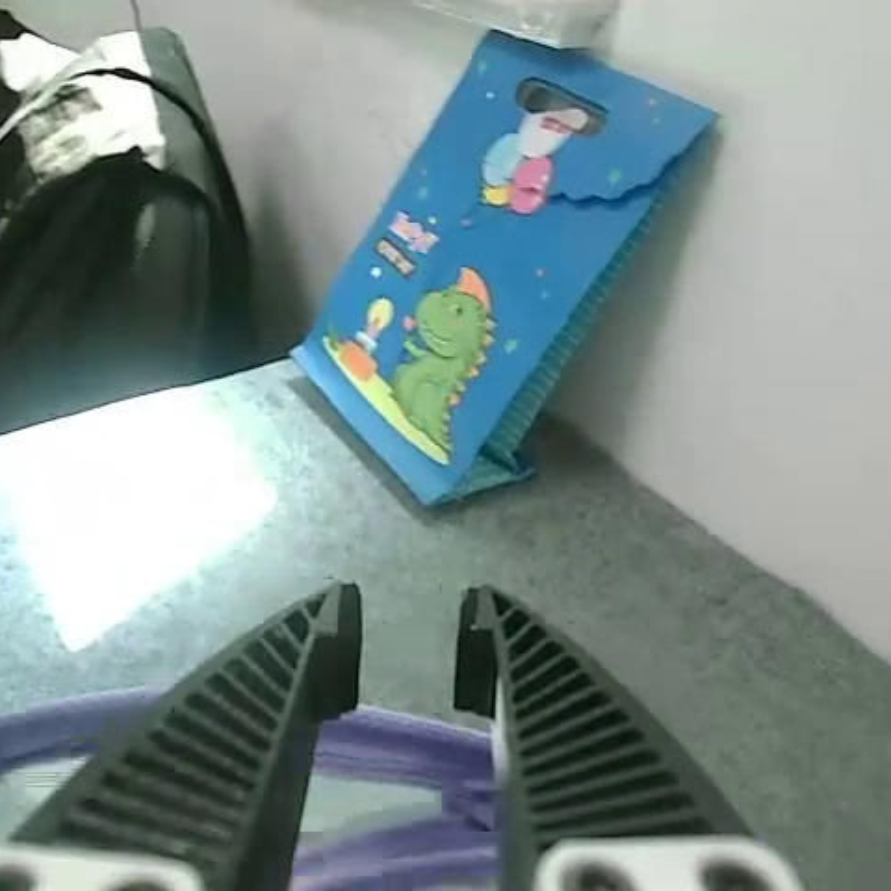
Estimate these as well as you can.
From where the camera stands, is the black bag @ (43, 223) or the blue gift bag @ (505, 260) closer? blue gift bag
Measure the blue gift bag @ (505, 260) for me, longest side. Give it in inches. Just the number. 10.6
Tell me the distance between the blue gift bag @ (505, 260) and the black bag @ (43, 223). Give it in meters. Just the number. 0.412
